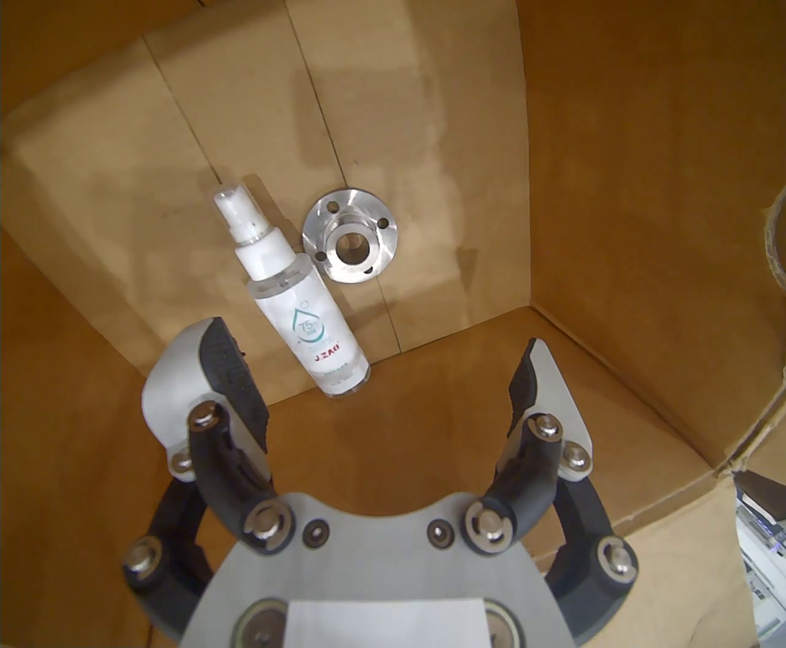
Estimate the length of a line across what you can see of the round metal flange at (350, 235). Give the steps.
Actual size ~ 5.6 cm
Edge pixels: (322, 196), (378, 274)
Size in pixels = sqrt((378 - 322)**2 + (274 - 196)**2) = 96 px
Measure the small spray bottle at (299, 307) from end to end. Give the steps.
Actual size ~ 14.1 cm
Edge pixels: (225, 187), (352, 392)
Size in pixels = sqrt((352 - 225)**2 + (392 - 187)**2) = 241 px
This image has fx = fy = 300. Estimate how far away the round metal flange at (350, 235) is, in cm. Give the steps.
Depth = focal length * actual size / size in pixels = 300 * 5.6 / 96 = 17.5 cm
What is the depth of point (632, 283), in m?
0.136
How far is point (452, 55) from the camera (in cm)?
13.9
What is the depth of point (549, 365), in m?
0.108
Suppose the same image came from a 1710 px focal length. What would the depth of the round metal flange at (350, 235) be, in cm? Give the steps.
Depth = focal length * actual size / size in pixels = 1710 * 5.6 / 96 = 99.8 cm
